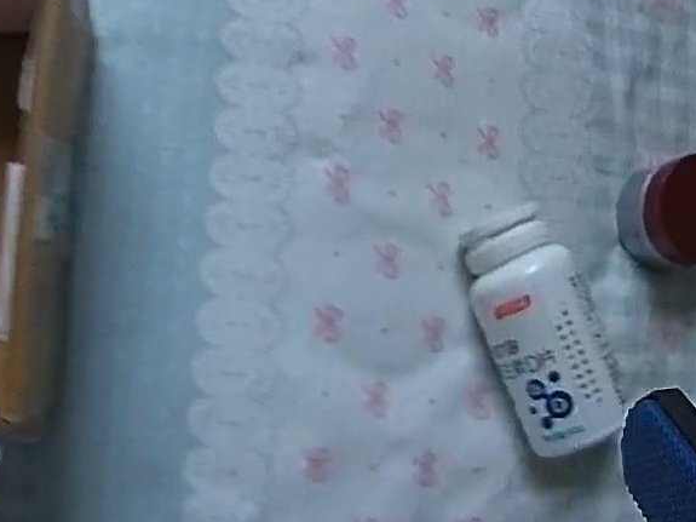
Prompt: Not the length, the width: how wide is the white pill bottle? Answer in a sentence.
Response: For the white pill bottle, the width is 1.9 in.

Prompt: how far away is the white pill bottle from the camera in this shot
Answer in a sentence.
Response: The white pill bottle appears at a camera distance of 11.4 in.

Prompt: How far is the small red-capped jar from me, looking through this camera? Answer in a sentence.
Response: Looking through the camera, the small red-capped jar is about 12.3 in away.

